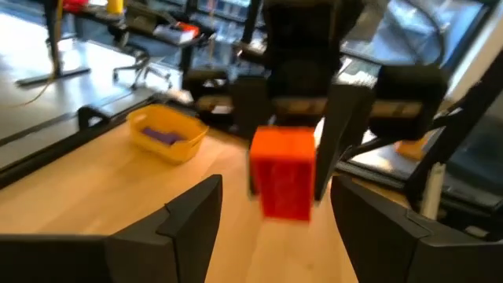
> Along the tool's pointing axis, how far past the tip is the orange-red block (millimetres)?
17 millimetres.
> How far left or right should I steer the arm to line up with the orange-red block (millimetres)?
4 millimetres to the right.
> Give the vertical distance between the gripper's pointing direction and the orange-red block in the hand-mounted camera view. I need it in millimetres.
12 millimetres up.
